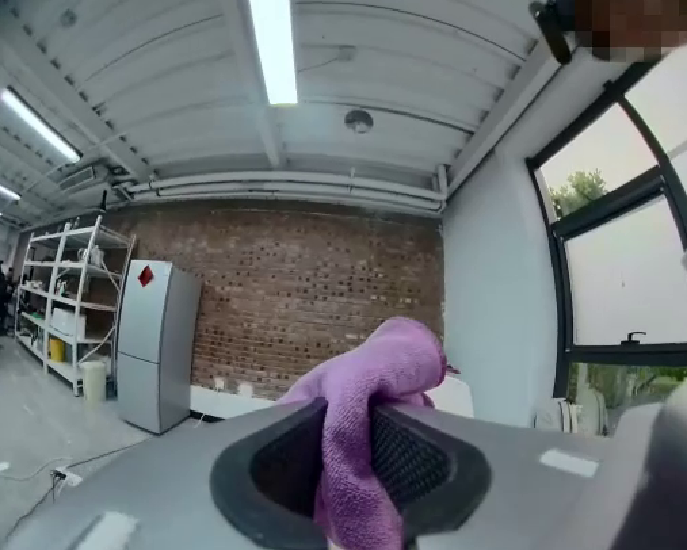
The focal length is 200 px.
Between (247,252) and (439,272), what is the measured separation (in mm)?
2121

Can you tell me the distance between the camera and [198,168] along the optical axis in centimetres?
211.4

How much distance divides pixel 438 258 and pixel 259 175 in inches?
82.50

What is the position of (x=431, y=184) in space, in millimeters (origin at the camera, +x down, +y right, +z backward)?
(-1076, 1026, -2228)

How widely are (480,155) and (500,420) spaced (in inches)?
84.57

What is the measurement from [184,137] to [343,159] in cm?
174.2

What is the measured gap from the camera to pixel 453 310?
6.317ft

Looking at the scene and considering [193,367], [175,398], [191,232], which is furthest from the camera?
[191,232]

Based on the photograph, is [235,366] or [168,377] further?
[235,366]

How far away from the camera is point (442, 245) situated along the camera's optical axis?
227.4 cm

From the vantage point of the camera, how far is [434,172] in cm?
212.0

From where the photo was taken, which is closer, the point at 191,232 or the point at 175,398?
the point at 175,398

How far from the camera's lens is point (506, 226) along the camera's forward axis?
132.6cm

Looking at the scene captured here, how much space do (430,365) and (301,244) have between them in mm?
2135

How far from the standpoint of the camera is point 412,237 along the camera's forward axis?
89.35 inches

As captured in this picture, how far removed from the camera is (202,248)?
6.731 ft

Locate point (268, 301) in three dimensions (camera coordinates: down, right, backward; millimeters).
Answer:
(258, -749, -1966)

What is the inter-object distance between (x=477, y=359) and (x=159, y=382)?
2640 mm

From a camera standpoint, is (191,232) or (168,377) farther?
(191,232)

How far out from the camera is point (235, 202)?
223.0 cm

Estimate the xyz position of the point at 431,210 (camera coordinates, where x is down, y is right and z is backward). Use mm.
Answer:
(-744, 993, -2192)

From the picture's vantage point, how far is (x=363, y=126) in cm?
127.1

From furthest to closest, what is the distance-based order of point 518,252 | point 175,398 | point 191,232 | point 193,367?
1. point 191,232
2. point 193,367
3. point 175,398
4. point 518,252
